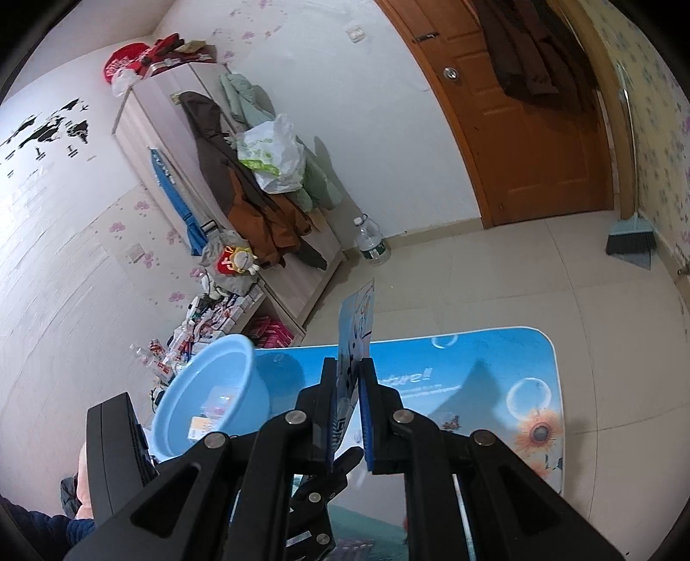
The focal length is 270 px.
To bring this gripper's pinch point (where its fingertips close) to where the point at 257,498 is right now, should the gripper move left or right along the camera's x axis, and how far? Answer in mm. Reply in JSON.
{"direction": "left", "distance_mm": 21}

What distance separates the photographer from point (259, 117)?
115.3 cm

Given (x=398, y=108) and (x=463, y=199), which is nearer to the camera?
(x=398, y=108)

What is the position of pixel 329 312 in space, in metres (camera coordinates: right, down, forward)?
(-0.096, 0.092, 1.537)

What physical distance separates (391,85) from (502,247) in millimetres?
1013

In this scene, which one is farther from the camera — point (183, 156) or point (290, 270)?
point (290, 270)

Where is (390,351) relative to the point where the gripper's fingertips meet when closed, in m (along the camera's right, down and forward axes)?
(0.063, 0.042, 0.240)

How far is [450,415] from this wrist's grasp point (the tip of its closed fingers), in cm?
19.0

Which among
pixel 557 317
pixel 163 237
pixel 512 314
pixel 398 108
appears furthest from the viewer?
pixel 163 237

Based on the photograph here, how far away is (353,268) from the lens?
177.9cm

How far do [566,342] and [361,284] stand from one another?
45.81 inches

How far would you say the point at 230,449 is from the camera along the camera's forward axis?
0.206 feet

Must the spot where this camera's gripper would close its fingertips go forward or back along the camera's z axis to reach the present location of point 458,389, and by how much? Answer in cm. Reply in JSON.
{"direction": "forward", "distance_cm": 14.1}

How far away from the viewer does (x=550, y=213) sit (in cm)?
110.6

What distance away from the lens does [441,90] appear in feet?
3.046

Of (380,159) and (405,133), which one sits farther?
(380,159)

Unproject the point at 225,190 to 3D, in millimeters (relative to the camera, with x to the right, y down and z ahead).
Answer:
(-512, -451, 980)

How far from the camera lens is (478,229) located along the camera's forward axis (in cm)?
139.0

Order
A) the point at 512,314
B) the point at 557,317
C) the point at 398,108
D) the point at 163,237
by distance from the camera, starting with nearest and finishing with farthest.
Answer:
the point at 557,317, the point at 512,314, the point at 398,108, the point at 163,237

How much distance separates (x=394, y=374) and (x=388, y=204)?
1383mm

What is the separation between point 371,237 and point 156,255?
4.281 feet

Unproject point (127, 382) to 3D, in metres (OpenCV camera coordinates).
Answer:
(-1.119, 0.444, 0.953)

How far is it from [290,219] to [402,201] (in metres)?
0.686

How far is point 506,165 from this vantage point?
1.067 m

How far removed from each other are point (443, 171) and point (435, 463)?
149.3cm

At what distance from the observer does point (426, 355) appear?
13.03 inches

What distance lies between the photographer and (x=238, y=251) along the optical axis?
1.075 metres
